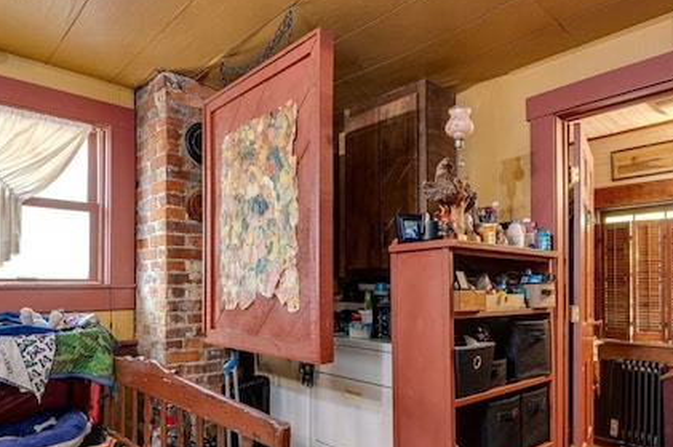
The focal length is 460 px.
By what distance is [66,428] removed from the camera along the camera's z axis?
205 cm

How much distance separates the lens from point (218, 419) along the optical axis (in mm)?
1567

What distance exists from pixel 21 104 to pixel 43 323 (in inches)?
48.8

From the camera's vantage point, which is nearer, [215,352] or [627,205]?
[215,352]

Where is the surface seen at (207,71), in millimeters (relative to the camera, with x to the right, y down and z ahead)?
(-769, -897, 2860)

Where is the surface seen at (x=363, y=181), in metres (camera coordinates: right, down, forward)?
(0.18, -0.27, 3.03)

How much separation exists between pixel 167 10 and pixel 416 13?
115 centimetres

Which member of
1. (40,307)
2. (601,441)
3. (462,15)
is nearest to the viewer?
(462,15)

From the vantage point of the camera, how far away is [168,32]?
2428 mm

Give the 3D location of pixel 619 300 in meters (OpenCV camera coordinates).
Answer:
(2.28, 0.63, 3.56)

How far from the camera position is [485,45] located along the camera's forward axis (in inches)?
97.6

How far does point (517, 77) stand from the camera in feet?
9.03

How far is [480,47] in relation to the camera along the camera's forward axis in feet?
8.19

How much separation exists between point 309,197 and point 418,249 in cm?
51

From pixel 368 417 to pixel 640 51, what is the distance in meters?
2.22

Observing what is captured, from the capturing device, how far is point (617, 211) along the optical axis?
3.75m

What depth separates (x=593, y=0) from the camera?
208cm

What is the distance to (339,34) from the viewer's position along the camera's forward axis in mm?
2407

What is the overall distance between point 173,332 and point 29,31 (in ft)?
5.62

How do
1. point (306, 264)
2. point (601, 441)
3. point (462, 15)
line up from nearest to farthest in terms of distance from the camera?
point (306, 264) < point (462, 15) < point (601, 441)

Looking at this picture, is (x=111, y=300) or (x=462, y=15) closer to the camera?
(x=462, y=15)

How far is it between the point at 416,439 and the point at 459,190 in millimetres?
1081
